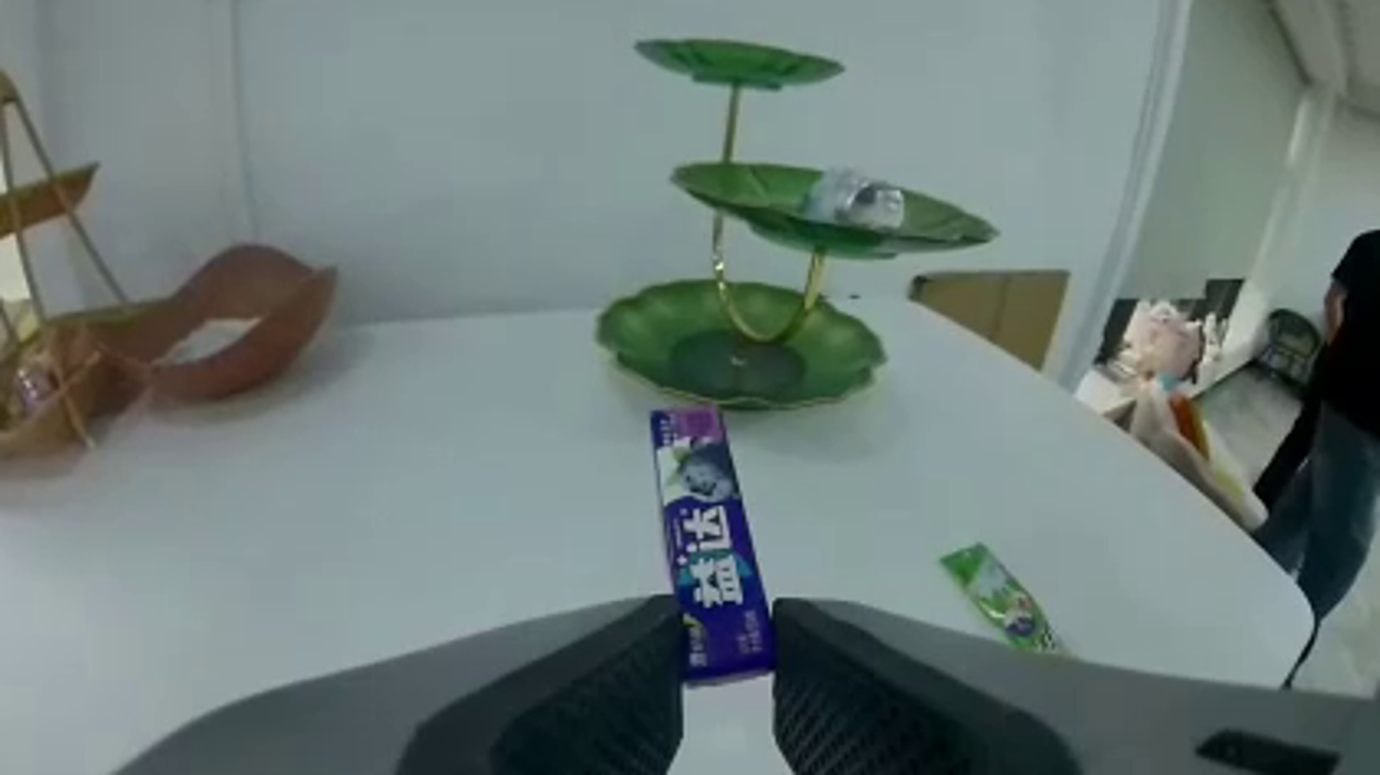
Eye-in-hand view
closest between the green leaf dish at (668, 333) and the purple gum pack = The purple gum pack.
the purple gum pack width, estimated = 2.1 cm.
